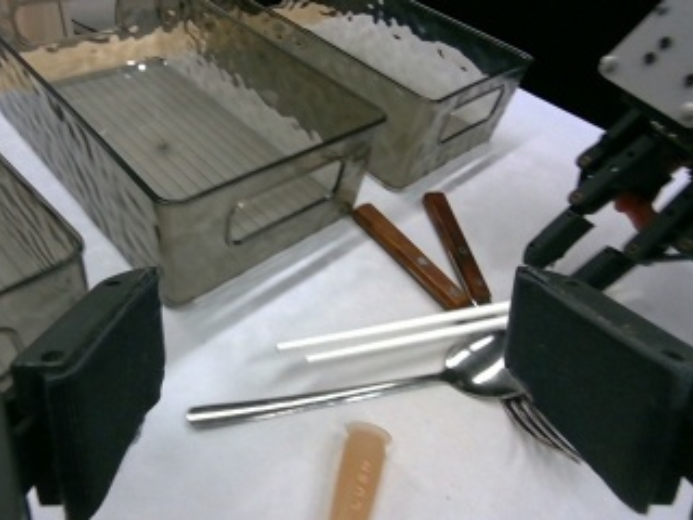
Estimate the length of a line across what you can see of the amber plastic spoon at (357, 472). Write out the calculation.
Physical size ≈ 1.8 cm
Edges: (338, 468), (380, 478)
Size in pixels = √((380 − 338)² + (478 − 468)²) = 43 px
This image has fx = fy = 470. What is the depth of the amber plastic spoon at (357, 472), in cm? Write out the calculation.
Distance = focal length × physical size / size in pixels = 470 × 1.8 / 43 = 19.7 cm
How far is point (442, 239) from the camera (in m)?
0.32
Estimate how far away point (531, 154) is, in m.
0.43
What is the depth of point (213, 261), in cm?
24.6
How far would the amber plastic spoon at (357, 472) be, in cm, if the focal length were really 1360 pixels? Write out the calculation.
Distance = focal length × physical size / size in pixels = 1360 × 1.8 / 43 = 56.9 cm
